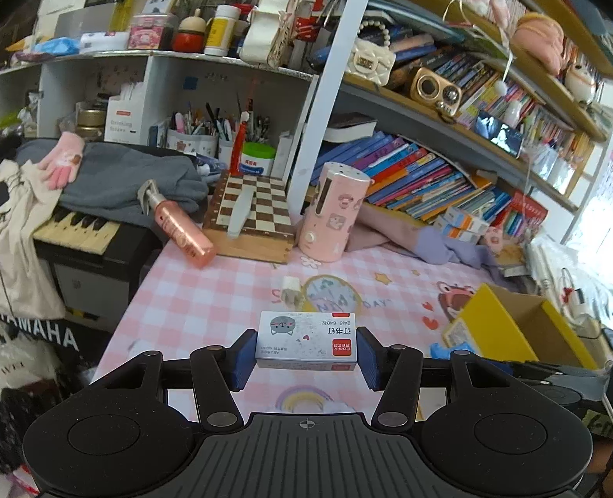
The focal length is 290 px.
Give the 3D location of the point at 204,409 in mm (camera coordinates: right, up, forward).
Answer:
(-25, -39, 61)

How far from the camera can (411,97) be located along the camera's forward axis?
530mm

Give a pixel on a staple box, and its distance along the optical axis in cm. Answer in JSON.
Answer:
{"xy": [307, 340], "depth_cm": 13.3}

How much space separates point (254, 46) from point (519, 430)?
0.559 m

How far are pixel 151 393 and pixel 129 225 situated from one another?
406 mm

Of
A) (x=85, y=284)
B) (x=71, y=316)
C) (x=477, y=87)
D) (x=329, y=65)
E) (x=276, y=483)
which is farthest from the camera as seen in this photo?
(x=71, y=316)

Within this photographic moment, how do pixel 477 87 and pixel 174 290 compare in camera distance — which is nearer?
pixel 174 290

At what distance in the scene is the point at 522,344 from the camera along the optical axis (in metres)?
0.268

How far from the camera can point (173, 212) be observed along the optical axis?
37.8 cm

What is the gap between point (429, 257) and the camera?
622 mm

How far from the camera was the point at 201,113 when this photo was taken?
0.675 m

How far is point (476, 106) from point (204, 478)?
0.813m

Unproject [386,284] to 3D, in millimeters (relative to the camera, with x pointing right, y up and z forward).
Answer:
(142, -63, 501)

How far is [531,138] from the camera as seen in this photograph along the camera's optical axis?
56.5 cm

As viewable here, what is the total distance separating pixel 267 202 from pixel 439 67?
0.515 metres

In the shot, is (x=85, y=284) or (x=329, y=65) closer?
(x=329, y=65)

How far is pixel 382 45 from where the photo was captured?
0.481 meters

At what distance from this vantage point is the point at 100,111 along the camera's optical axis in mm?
606
